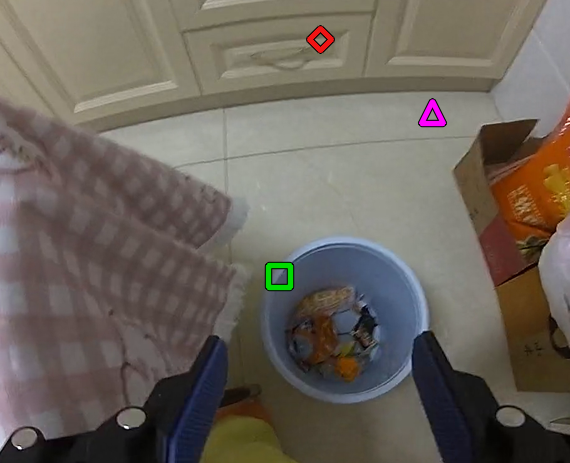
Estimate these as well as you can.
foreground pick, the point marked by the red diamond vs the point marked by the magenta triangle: point marked by the red diamond
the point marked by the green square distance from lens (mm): 568
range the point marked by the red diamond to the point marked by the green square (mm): 545
